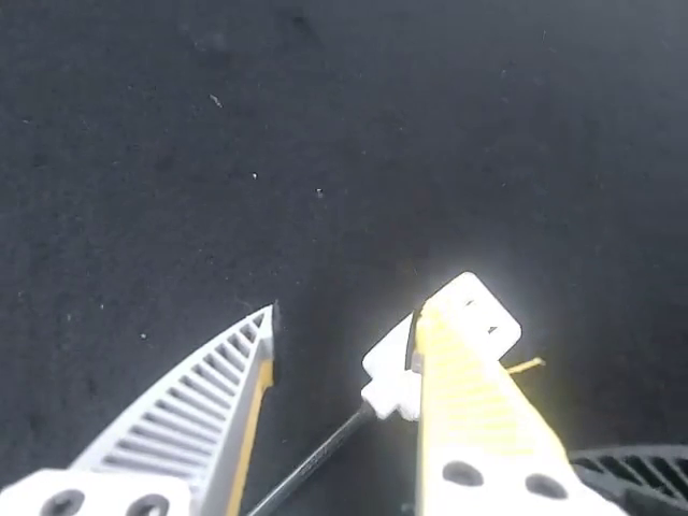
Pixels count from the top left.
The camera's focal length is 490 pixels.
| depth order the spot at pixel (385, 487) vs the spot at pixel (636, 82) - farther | The spot at pixel (636, 82) |
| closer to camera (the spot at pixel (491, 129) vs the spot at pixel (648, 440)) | The spot at pixel (648, 440) |
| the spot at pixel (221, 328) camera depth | 17.9 centimeters |
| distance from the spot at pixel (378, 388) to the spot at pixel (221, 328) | 6.1 centimeters |
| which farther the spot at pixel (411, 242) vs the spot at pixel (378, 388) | The spot at pixel (411, 242) |
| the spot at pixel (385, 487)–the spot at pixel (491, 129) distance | 17.7 centimeters |
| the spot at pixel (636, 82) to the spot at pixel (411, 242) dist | 18.9 centimeters |
